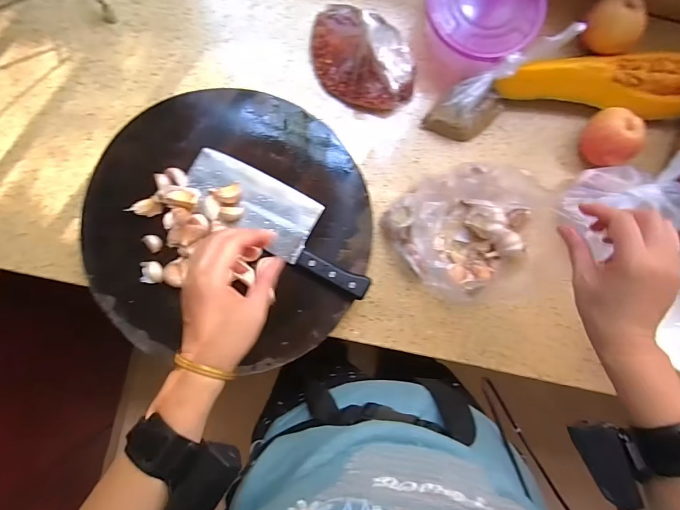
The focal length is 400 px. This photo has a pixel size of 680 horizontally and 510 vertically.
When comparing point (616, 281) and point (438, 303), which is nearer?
point (616, 281)

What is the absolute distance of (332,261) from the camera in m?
0.53

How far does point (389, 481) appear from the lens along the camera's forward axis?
0.28m

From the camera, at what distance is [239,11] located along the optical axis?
1.949ft

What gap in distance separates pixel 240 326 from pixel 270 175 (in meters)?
0.25

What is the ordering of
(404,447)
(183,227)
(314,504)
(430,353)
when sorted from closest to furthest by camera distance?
(314,504), (404,447), (183,227), (430,353)

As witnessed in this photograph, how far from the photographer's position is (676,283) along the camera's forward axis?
1.124 ft

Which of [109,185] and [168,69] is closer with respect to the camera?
[109,185]

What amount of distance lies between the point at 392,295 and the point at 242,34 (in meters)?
0.44

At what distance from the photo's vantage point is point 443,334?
0.57m

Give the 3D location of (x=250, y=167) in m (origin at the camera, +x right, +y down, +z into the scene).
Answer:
(-0.120, -0.117, 0.537)

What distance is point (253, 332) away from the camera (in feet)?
1.19

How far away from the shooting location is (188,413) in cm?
33.9

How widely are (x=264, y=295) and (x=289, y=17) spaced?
45.4cm

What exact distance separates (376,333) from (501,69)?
0.40 m

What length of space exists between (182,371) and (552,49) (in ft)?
1.89

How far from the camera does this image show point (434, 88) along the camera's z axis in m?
0.59

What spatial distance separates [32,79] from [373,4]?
50.6 cm

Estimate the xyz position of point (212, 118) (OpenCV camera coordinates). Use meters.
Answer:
(-0.170, -0.181, 0.535)

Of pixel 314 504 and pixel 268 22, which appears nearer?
pixel 314 504

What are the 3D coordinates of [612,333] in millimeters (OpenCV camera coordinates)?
(234, 67, 345)

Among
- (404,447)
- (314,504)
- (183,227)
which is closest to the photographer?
(314,504)

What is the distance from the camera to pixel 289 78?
1.938 ft
